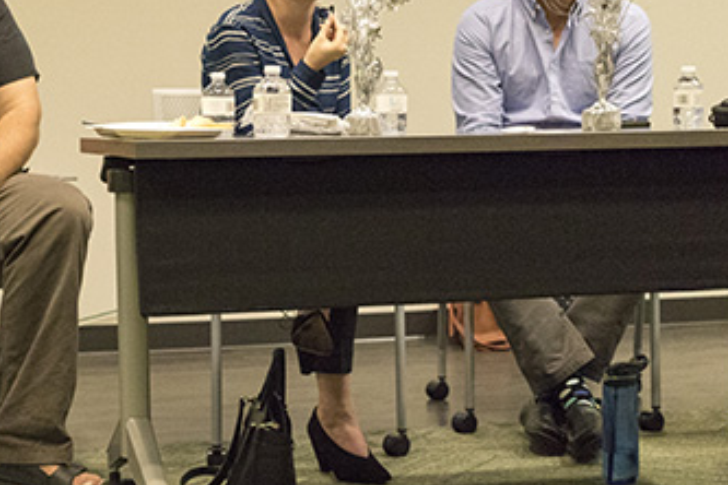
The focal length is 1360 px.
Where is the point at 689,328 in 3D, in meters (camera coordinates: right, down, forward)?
(1.13, 0.30, 4.95)

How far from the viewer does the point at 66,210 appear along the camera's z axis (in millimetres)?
2712

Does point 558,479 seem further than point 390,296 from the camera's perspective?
Yes

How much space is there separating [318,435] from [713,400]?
1.28 meters

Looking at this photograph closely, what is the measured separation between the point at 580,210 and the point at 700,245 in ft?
0.74

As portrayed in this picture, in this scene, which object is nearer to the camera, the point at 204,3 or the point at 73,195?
the point at 73,195

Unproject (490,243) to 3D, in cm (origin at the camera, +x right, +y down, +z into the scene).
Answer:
(21, 0, 231)

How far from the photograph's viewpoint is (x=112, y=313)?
14.2 feet

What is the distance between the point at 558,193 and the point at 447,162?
0.66ft

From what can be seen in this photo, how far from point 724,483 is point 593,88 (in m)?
0.93

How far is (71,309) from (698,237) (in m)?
1.20

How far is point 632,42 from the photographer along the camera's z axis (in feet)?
10.5

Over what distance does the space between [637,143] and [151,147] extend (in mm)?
804

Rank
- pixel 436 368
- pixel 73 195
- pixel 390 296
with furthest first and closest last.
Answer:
pixel 436 368
pixel 73 195
pixel 390 296

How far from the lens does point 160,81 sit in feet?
14.5

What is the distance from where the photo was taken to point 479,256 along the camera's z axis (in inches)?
90.6

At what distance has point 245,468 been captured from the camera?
8.05 feet

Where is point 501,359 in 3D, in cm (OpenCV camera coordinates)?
(43, 36, 437)

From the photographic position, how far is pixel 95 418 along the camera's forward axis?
349cm

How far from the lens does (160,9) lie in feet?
14.4

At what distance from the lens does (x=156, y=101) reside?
294 centimetres

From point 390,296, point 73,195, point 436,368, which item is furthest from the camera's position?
point 436,368
